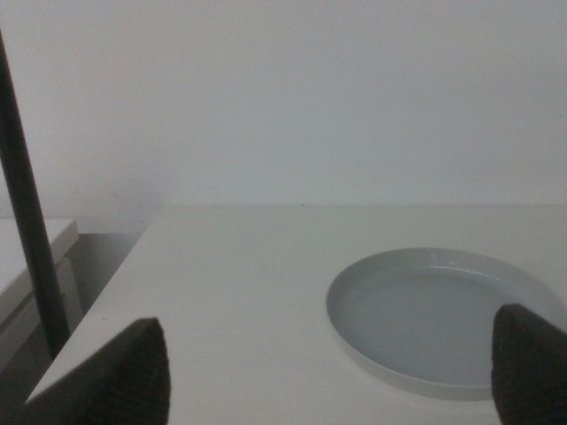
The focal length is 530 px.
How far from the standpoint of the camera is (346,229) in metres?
0.582

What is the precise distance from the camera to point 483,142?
1.925 feet

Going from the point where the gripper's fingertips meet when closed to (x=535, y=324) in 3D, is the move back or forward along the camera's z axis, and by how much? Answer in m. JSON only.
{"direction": "back", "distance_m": 0.018}

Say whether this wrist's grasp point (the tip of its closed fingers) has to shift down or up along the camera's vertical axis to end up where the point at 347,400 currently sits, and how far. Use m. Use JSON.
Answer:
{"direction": "down", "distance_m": 0.092}

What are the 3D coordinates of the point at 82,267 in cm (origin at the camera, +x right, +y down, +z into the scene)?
(-26.1, 7.2, 72.0)

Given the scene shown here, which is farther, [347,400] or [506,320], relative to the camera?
[347,400]

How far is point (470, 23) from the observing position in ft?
1.755

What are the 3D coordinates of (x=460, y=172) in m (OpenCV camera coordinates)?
(0.204, -0.046, 0.605)

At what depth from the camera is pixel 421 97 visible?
0.573 meters

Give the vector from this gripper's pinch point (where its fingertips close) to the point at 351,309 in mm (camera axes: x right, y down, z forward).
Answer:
(43, 51, 317)

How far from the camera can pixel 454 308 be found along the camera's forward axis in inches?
16.77

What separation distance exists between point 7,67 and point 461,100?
0.425 metres

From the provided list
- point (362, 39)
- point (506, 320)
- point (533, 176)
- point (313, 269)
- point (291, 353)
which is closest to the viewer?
point (506, 320)

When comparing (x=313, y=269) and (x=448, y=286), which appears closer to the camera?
(x=448, y=286)

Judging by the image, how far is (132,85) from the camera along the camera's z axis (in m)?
0.605

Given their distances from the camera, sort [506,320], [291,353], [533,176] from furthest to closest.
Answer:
[533,176] > [291,353] > [506,320]

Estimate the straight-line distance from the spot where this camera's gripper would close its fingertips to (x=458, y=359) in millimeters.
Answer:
284

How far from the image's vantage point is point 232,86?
0.592 metres

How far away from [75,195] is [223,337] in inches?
13.84

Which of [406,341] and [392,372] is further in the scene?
[406,341]

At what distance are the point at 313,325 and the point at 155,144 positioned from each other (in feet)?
1.052

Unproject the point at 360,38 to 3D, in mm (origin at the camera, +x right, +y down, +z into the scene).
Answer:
(81, -181, 554)

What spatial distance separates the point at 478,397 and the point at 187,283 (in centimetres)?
27.3

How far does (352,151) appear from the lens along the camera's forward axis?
1.998 feet

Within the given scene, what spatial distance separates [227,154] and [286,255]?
16.1 cm

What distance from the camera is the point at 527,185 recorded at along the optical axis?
60.2 centimetres

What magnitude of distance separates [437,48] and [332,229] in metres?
0.220
